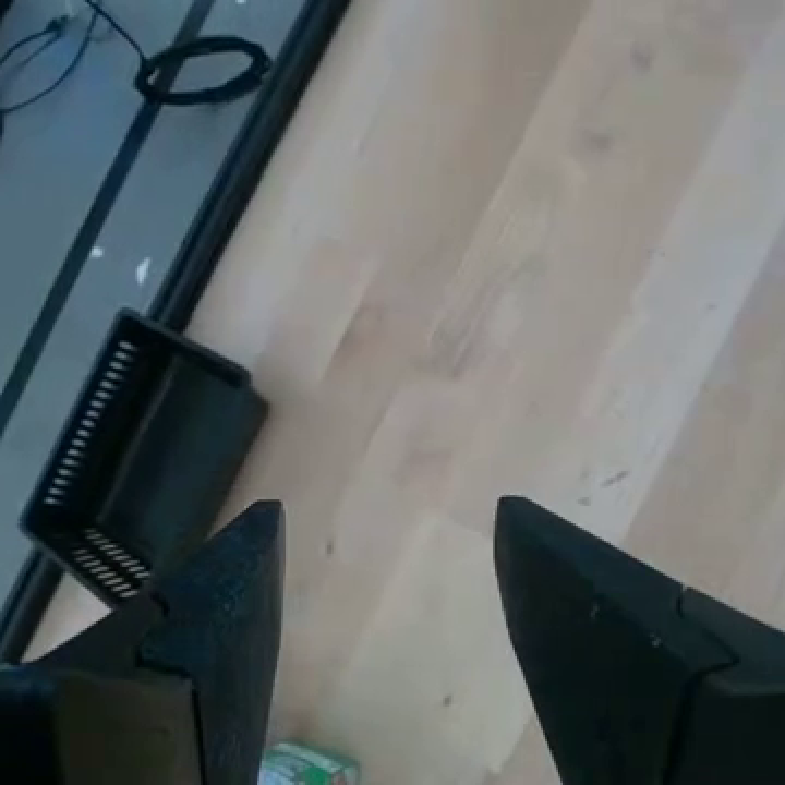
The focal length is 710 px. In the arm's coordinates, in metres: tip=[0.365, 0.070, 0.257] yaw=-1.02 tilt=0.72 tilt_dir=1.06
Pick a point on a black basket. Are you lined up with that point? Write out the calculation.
Black basket: pixel (166, 417)
Where the gripper would land, going straight down: (561, 569)
Offset right in the image ≈ -0.240 m
Offset up in the image ≈ 0.103 m
Image right, in the arm's axes = (cos(yaw), sin(yaw)) = (cos(-1.02), sin(-1.02)) = (0.523, -0.852)
Image up, in the arm's axes = (-sin(yaw), cos(yaw)) = (0.852, 0.523)
Move = offset right * image right + offset up * image up = -0.240 * (0.523, -0.852) + 0.103 * (0.852, 0.523) = (-0.038, 0.258) m
New position = tip + move = (0.365, 0.070) + (-0.038, 0.258) = (0.327, 0.328) m
Length of the move = sqrt((-0.038)^2 + 0.258^2) = 0.261 m
Lined up (within 0.02 m)? 0.261 >= 0.02, so no
